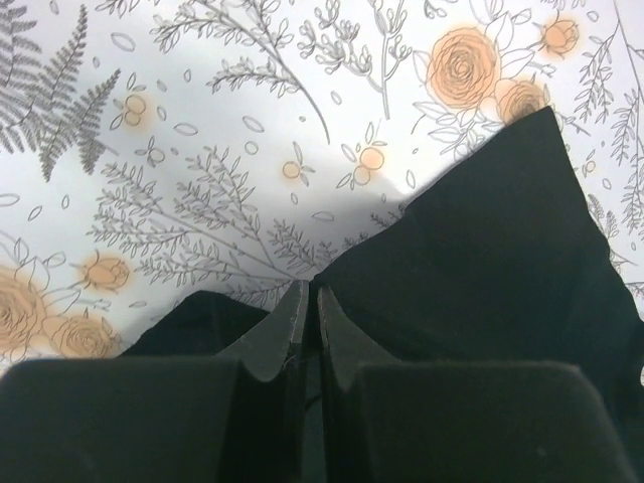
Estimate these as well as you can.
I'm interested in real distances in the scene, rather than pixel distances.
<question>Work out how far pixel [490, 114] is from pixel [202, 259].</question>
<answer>Estimated: 16.9 cm.</answer>
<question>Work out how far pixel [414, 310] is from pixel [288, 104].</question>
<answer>Estimated: 14.1 cm.</answer>
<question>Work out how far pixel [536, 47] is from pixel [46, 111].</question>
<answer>Estimated: 24.2 cm.</answer>
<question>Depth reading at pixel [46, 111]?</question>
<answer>Looks like 17.6 cm.</answer>
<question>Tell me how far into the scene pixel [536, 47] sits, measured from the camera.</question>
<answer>Looks like 20.3 cm.</answer>
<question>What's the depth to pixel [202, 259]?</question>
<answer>I'd estimate 20.3 cm.</answer>
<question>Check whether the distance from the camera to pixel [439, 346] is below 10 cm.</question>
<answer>No.</answer>
